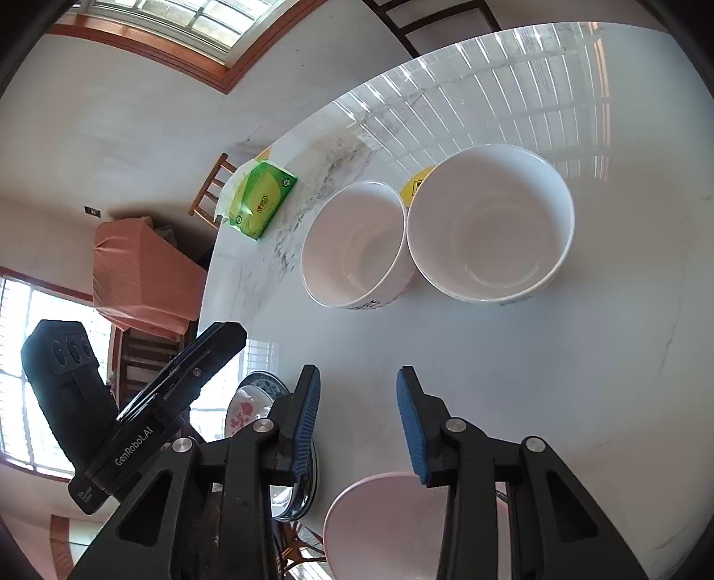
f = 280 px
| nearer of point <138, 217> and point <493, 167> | Point <493, 167>. |
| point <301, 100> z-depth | 0.889 m. |
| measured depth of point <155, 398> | 0.098 m. |
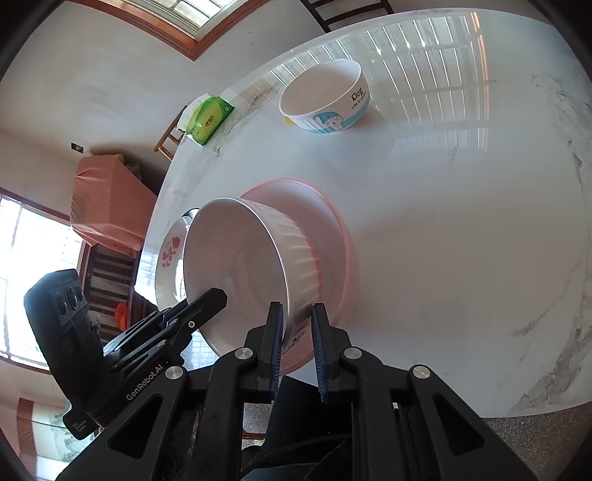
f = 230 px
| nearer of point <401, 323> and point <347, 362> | Point <347, 362>. |
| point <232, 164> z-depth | 0.383 m. |
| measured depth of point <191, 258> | 0.165 m. |
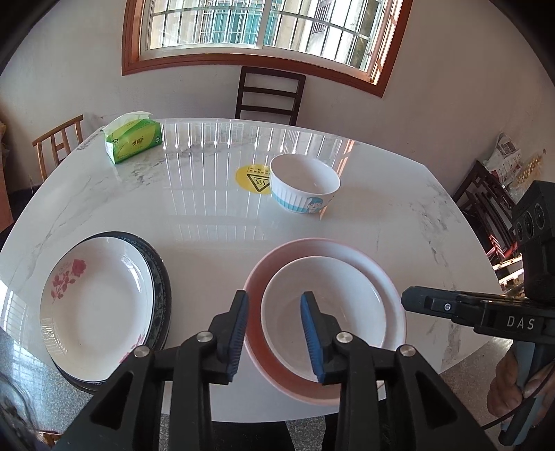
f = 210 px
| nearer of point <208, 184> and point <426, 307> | Point <426, 307>. |
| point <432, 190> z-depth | 0.543 m. |
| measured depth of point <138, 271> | 0.197 m. |
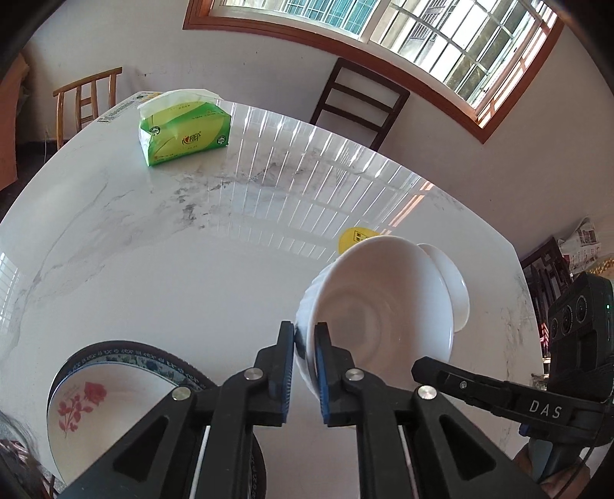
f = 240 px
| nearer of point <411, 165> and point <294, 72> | Point <294, 72>. |
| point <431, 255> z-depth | 0.264 m. |
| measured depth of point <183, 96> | 0.235 m. |
